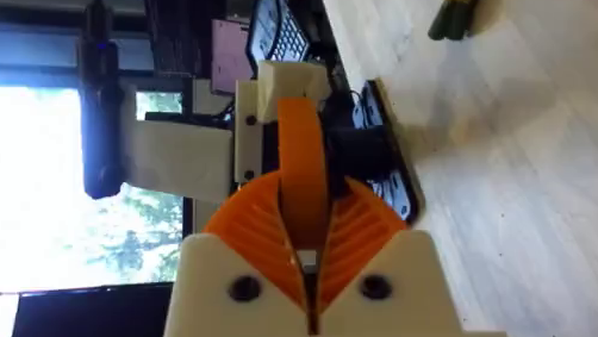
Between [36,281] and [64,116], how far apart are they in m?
1.354

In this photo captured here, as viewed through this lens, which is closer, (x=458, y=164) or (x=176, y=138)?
(x=176, y=138)

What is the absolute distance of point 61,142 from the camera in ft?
10.971

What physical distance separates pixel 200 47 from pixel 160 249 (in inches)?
56.25

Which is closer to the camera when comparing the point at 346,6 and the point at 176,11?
the point at 346,6

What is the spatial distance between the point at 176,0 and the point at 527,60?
2.320m

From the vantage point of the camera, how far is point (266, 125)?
30.9 cm

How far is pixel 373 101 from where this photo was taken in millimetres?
562

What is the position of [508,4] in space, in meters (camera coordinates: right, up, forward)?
(0.160, 0.126, 0.334)

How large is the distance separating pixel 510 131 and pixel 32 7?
14.014ft

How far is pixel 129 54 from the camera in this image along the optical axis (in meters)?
3.622

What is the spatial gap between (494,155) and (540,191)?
5.4cm

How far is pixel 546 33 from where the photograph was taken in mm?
298

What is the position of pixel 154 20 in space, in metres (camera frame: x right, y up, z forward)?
(-0.772, 0.790, 2.340)

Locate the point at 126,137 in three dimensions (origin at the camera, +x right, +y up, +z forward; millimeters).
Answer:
(-135, 24, 345)

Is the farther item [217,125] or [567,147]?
[217,125]

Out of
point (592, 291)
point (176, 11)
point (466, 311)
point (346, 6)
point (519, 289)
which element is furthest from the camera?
point (176, 11)

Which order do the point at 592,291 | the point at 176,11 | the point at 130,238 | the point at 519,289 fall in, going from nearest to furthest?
1. the point at 592,291
2. the point at 519,289
3. the point at 176,11
4. the point at 130,238

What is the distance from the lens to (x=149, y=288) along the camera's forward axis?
213.3cm

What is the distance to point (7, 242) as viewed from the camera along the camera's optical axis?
2.855 m

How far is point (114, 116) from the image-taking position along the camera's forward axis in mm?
342

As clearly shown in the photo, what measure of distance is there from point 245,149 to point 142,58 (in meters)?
3.675

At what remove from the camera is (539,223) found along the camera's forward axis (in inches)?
11.70
